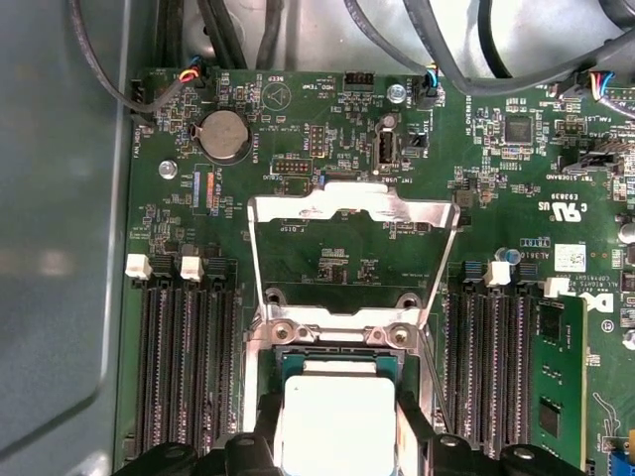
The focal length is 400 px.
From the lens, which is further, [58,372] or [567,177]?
[567,177]

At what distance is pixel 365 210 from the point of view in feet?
0.538

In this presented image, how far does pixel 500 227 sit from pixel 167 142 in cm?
14.4

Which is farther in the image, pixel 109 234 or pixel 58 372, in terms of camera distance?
pixel 109 234

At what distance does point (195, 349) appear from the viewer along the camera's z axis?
0.158 metres

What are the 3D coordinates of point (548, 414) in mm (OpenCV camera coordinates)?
(86, 63, 143)

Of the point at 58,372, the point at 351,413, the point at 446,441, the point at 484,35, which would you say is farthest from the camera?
the point at 484,35

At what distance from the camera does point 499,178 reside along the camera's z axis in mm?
163

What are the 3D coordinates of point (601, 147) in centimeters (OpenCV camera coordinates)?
(11.8, -3.9, 16.1)

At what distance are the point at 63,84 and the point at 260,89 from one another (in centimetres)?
7.2

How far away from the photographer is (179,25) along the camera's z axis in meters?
0.182

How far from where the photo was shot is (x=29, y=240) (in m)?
0.113

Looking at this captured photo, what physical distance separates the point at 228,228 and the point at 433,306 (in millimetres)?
90

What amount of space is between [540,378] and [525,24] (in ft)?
0.516

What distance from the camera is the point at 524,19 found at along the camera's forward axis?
18.1 centimetres

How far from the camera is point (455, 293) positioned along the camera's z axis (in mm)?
160

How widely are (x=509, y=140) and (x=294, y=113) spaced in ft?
0.298

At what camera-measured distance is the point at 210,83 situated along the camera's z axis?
15.8cm

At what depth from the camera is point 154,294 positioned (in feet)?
0.514

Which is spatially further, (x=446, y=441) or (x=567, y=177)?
(x=567, y=177)

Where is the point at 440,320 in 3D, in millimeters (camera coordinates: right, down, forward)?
(51, 32, 160)

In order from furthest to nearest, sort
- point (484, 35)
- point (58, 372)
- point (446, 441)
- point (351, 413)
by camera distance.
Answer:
1. point (484, 35)
2. point (351, 413)
3. point (58, 372)
4. point (446, 441)

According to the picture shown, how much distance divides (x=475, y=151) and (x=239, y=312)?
0.119m
